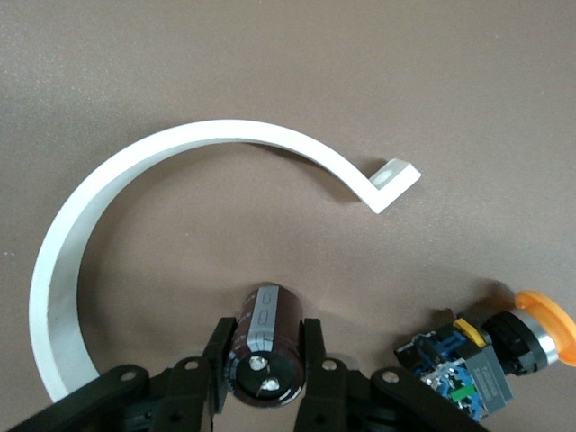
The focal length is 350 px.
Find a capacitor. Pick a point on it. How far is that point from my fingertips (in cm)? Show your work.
Where the fingertips would meet: at (268, 351), depth ≈ 16.4 cm
Capacitor: at (265, 364), depth ≈ 11.9 cm
Ahead = object depth - fingertip depth = 11.9 - 16.4 = -4.5 cm
Right of the fingertips ≈ 0.1 cm
Down from the fingertips ≈ -1.2 cm
Distance = sqrt(ahead^2 + right^2 + down^2) = sqrt((-4.5)^2 + 0.1^2 + (-1.2)^2) = 4.7 cm
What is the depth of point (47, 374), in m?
0.134
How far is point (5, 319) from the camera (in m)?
0.152
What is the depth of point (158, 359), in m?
0.163
